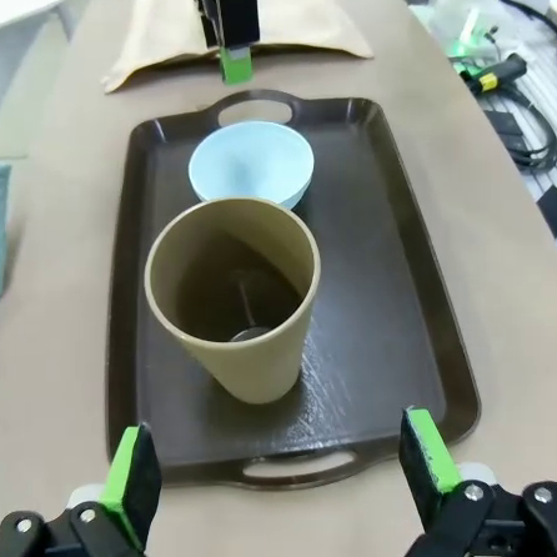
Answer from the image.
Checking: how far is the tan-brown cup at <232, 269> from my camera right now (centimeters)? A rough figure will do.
30 cm
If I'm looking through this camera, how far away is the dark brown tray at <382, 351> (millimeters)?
371 mm
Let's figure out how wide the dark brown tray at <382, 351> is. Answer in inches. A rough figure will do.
11 in
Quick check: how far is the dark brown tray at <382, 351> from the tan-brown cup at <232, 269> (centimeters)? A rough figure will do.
15 cm
